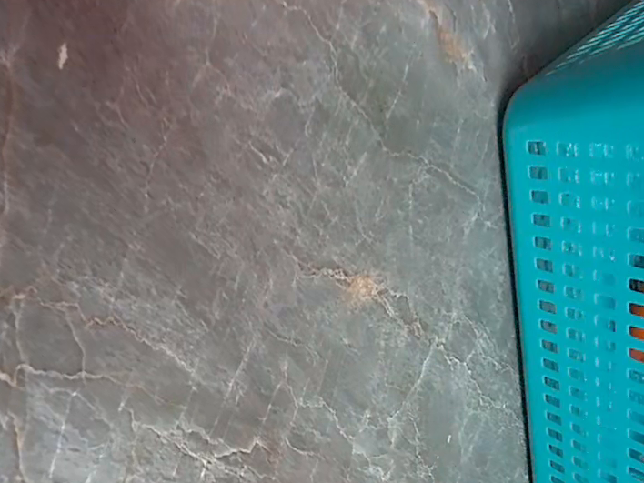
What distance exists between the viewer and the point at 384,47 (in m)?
0.247

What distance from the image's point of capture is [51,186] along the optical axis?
14.6cm

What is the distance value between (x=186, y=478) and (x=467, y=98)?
0.195 meters

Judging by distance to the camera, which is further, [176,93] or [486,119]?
[486,119]

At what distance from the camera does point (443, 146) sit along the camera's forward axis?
0.933ft

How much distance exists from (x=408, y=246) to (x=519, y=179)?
0.070m

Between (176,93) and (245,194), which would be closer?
(176,93)

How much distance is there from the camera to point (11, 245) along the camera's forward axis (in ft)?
0.454

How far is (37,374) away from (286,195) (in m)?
0.102

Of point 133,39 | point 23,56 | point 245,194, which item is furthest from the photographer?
point 245,194

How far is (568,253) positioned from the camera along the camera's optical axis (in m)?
0.308

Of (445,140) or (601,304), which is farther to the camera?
(601,304)

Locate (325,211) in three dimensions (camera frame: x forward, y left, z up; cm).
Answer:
(23.0, 0.1, 0.9)

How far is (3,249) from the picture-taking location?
0.137m

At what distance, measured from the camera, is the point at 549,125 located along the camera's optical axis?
0.293 m

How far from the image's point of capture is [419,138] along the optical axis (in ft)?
0.887

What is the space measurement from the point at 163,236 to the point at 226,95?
1.77 inches

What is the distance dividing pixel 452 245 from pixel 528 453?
0.157 meters

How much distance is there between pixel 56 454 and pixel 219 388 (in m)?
0.060

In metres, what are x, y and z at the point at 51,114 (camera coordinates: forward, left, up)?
(0.146, 0.067, 0.030)

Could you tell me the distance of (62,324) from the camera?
15.1cm

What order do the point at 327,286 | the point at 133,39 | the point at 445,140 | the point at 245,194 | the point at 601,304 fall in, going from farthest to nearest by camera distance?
the point at 601,304, the point at 445,140, the point at 327,286, the point at 245,194, the point at 133,39

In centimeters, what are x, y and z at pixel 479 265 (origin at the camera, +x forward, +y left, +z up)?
(32.0, -7.0, -1.3)
